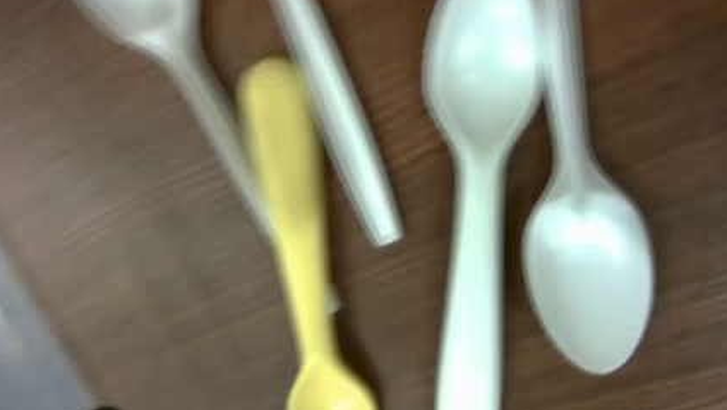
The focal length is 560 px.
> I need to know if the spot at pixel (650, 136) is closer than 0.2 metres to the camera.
Yep
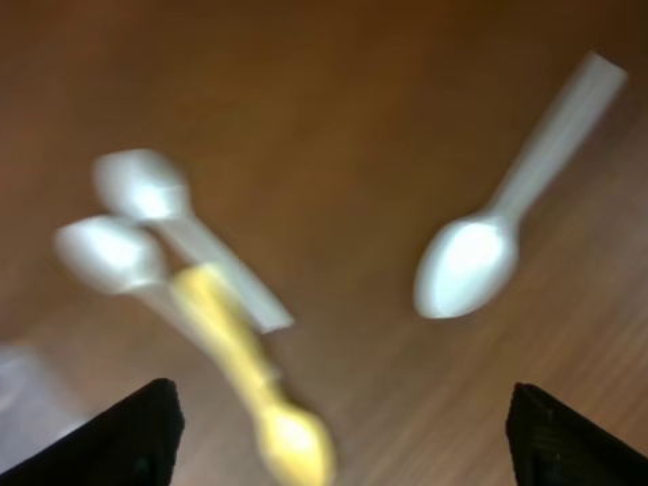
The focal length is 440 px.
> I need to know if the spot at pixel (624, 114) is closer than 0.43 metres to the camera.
Yep
